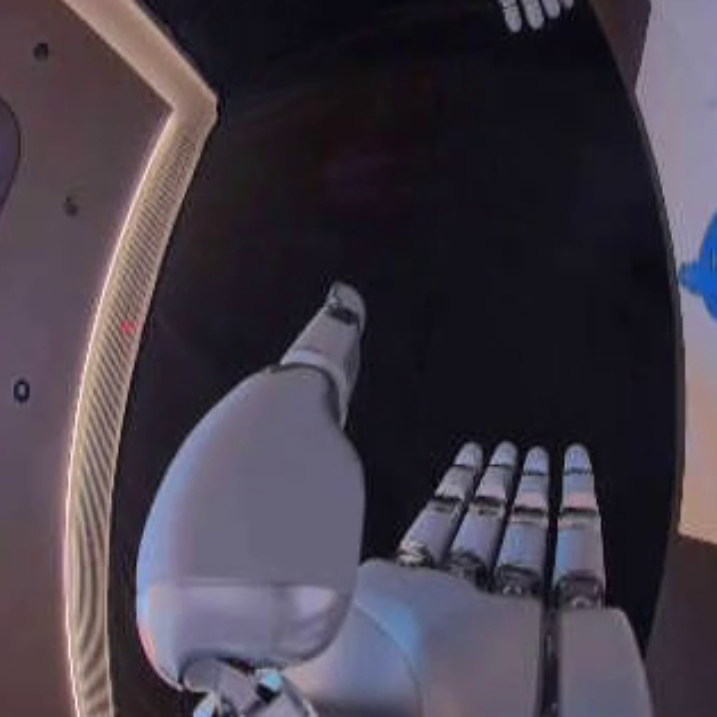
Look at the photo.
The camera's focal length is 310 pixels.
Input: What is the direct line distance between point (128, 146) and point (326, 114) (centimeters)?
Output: 108.7 centimeters
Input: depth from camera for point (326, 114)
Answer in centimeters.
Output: 93.9 centimeters
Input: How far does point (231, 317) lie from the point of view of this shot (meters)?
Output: 0.913 meters
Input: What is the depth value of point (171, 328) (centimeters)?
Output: 110.4 centimeters
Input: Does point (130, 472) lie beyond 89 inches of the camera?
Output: No
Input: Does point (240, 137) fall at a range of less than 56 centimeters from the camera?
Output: No
